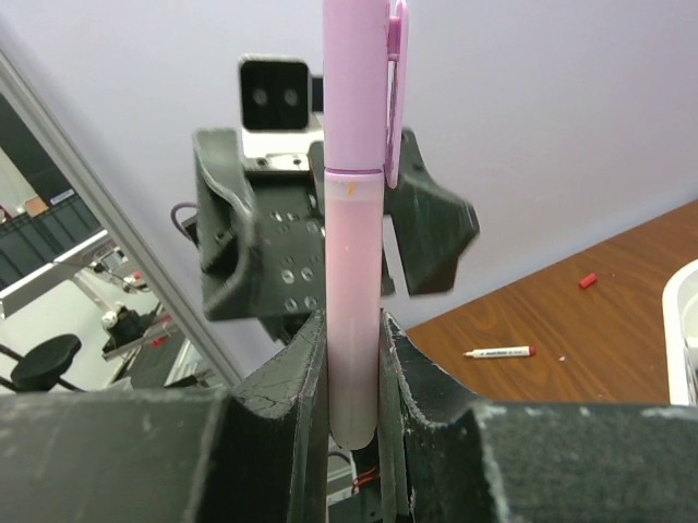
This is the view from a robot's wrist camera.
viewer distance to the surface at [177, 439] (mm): 32
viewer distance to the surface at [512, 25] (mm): 662
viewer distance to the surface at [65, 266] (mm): 952
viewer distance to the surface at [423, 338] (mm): 790
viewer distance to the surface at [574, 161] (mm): 768
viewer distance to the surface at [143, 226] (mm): 721
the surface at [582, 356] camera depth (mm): 605
